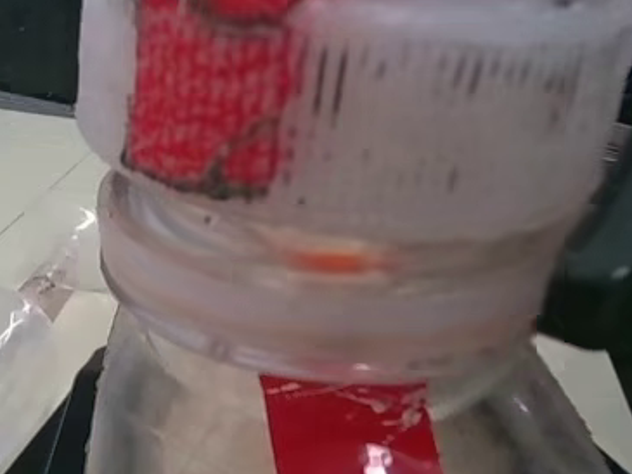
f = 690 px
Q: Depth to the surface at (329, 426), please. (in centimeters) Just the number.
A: 6
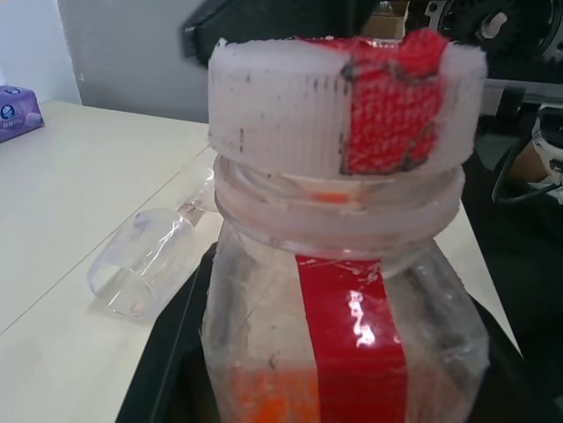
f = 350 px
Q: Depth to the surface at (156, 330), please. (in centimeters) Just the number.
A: 7
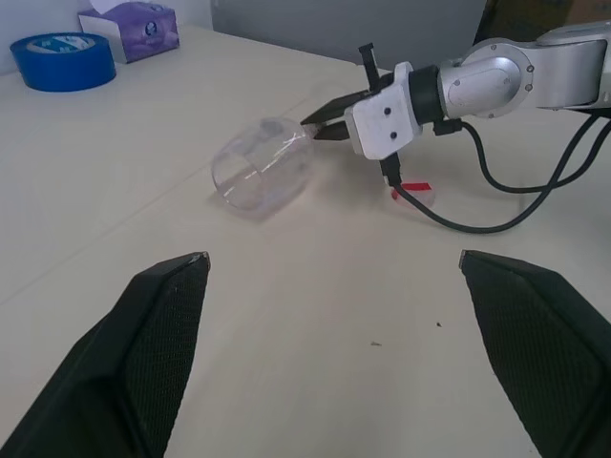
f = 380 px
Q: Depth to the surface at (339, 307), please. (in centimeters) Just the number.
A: 25
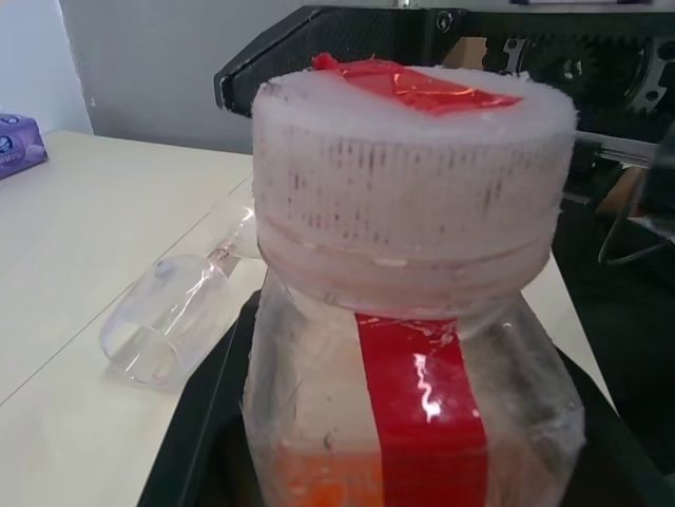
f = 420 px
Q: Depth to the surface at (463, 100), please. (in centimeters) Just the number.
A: 6
